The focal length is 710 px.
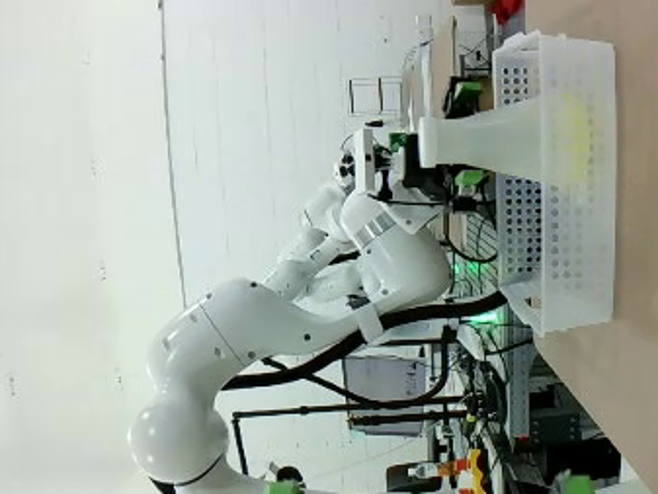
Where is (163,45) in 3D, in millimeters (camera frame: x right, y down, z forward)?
(-1015, -1224, 4112)

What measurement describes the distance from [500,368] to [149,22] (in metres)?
3.16

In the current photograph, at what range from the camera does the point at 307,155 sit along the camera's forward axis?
4.29 m

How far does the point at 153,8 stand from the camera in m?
4.07

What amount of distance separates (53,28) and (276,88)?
145.6cm

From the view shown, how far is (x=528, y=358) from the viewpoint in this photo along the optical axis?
1.81m

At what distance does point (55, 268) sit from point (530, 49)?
4.07 m

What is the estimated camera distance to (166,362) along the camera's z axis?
83.5 cm

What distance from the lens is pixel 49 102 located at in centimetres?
410.1

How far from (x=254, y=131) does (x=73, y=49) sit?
4.120 feet

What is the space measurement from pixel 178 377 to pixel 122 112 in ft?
11.95

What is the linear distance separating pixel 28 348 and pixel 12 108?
5.017ft

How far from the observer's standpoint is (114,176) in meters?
4.21

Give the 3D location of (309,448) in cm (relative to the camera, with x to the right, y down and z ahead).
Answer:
(-13.0, 120.1, 412.9)

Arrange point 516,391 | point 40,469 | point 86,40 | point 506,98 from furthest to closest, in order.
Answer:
point 40,469
point 86,40
point 516,391
point 506,98

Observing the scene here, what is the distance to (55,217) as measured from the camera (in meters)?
4.22

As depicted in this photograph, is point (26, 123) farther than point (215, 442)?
Yes

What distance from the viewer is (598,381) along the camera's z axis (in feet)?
2.28

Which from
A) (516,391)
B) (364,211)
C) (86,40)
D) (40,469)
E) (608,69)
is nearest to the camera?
(608,69)

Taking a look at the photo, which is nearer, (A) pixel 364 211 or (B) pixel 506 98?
(B) pixel 506 98

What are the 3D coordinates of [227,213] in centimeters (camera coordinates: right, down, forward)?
(-62.6, -20.9, 432.7)

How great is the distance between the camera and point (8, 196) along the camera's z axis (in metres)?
4.17

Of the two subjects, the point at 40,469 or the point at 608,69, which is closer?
the point at 608,69
